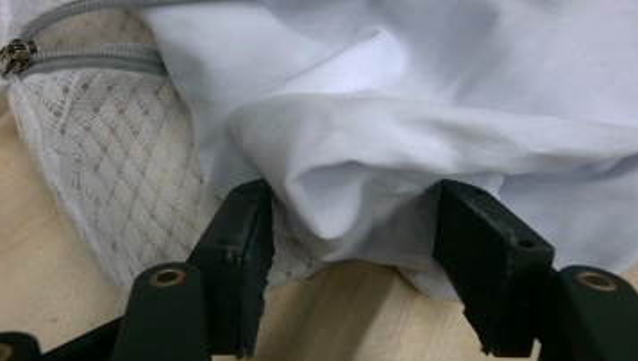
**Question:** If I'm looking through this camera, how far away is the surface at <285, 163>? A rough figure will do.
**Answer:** approximately 8 cm

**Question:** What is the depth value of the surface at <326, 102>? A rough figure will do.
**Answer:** approximately 8 cm

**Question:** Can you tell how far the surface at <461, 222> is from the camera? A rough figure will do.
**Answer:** approximately 8 cm

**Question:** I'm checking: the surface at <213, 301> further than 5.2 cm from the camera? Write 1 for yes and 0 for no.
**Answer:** 1

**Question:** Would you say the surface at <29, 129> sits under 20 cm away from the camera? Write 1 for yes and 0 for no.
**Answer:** 1

